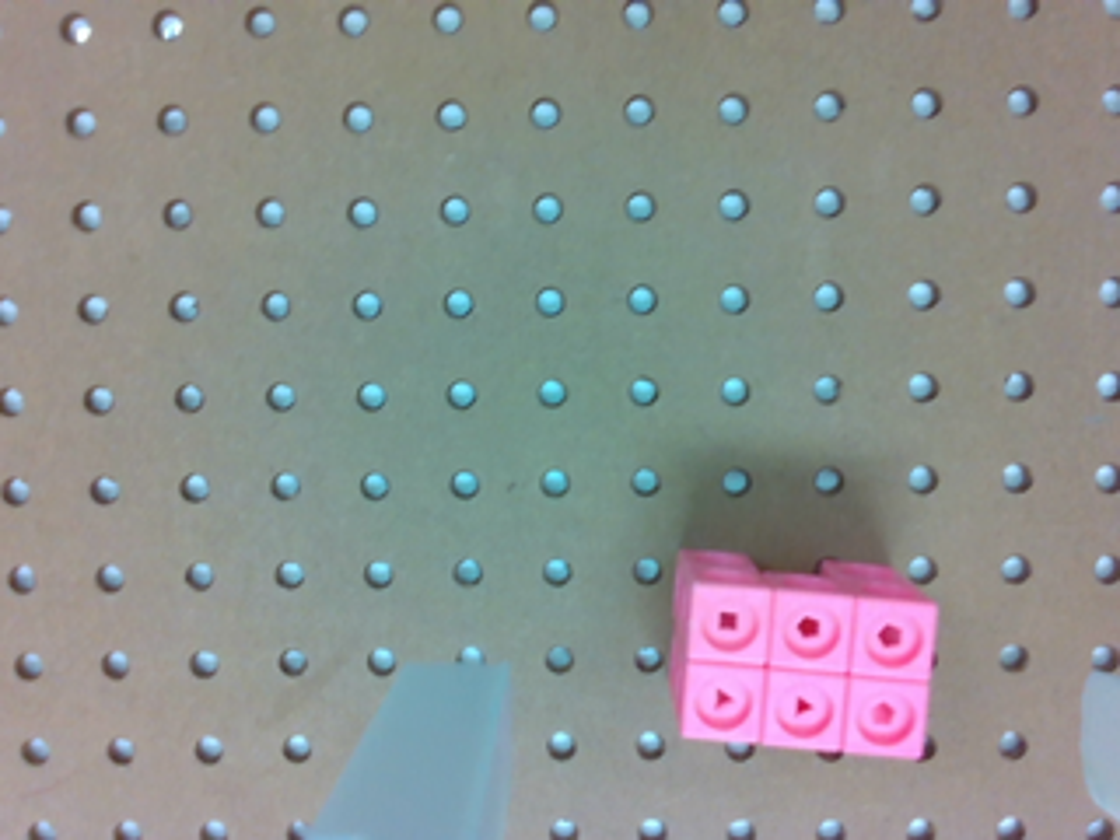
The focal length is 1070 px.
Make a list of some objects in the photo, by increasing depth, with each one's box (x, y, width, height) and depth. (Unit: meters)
pink toy block: [676, 550, 94, 115]; 0.253 m
pink toy block: [822, 560, 116, 119]; 0.255 m
pink toy block: [763, 570, 91, 106]; 0.255 m
pink toy block: [763, 668, 84, 84]; 0.256 m
pink toy block: [676, 662, 90, 80]; 0.256 m
pink toy block: [844, 676, 87, 84]; 0.257 m

